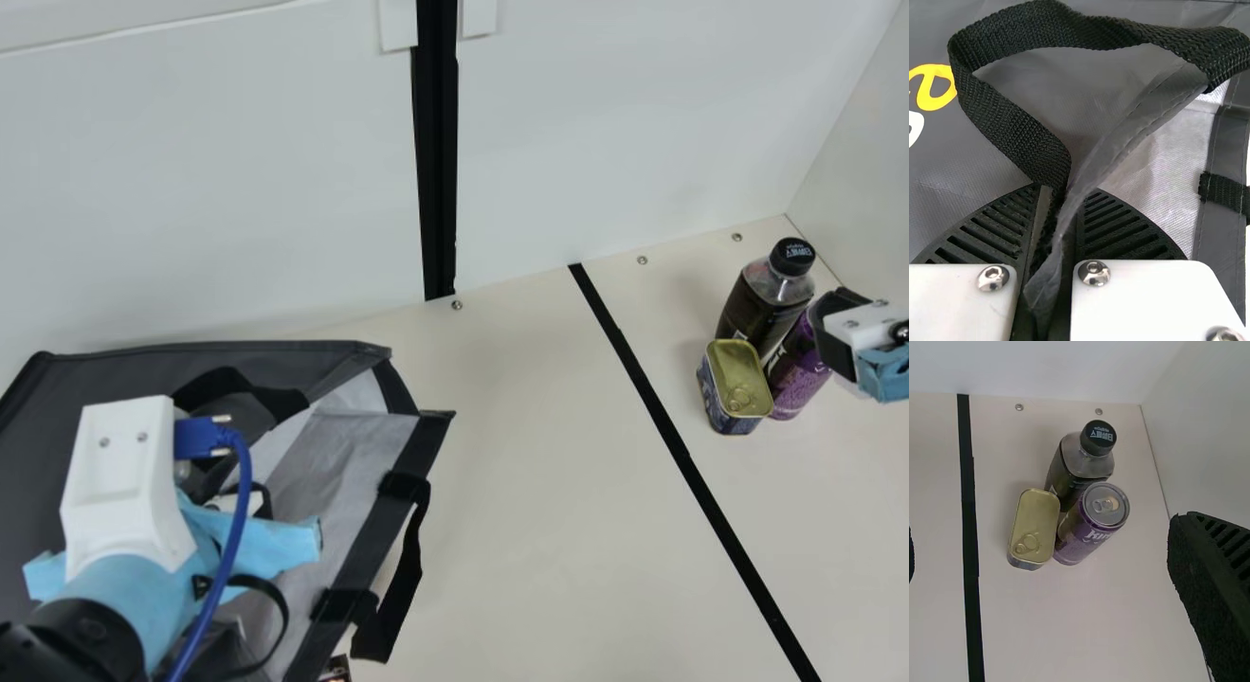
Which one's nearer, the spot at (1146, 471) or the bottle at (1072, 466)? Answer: the bottle at (1072, 466)
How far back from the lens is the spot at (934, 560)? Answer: 47.7 centimetres
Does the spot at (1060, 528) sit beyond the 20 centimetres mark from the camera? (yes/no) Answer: yes
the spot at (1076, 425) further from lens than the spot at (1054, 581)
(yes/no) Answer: yes
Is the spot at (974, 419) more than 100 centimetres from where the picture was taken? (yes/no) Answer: no
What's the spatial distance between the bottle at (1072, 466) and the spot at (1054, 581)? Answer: 16.5 centimetres
